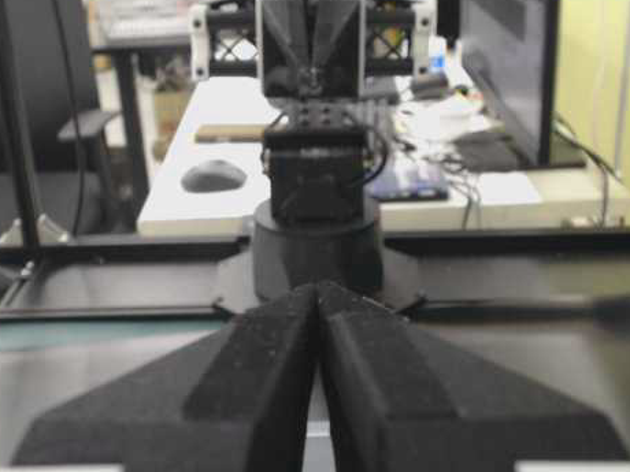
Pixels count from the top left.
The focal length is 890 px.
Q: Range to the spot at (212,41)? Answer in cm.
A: 60.3 cm
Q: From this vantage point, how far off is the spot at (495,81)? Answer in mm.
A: 1415 mm
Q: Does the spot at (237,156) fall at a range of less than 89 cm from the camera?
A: No
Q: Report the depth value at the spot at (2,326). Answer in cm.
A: 80.5 cm
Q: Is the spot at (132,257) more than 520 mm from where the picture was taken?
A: Yes
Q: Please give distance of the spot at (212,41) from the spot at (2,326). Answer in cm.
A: 36.5 cm
